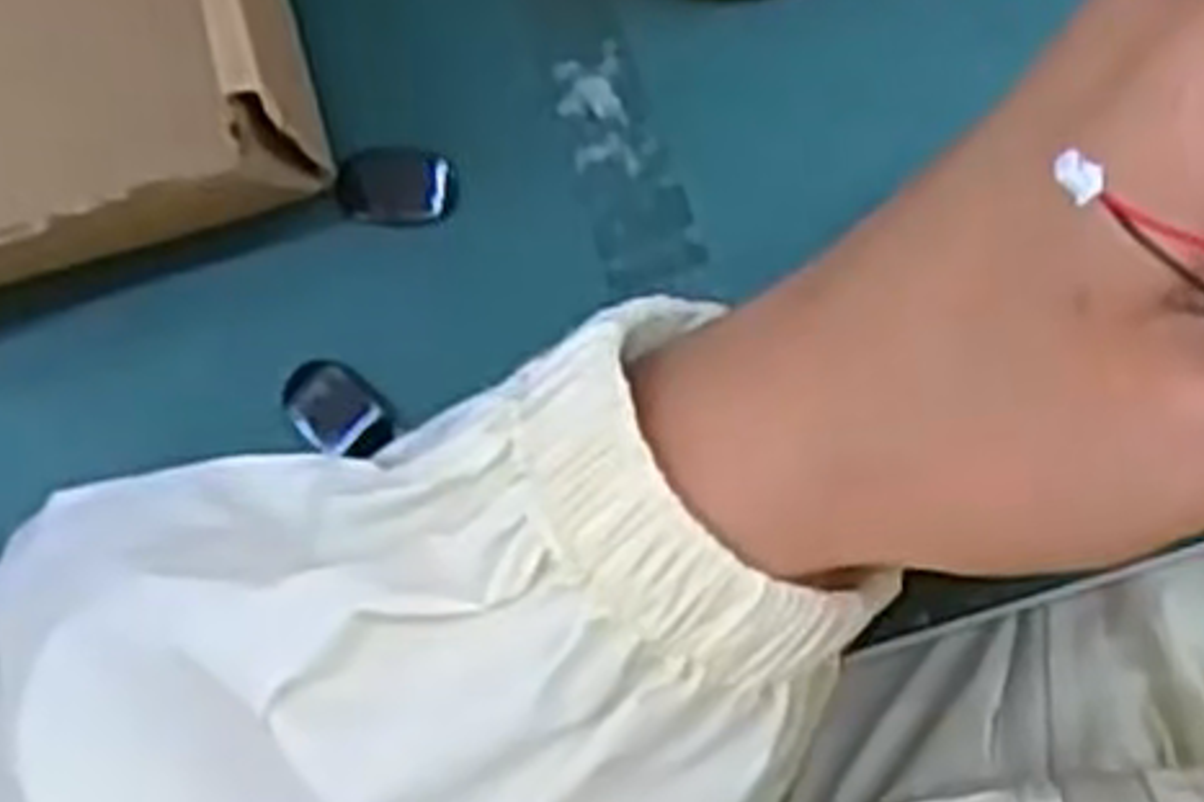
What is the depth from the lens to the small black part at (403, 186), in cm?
32.4
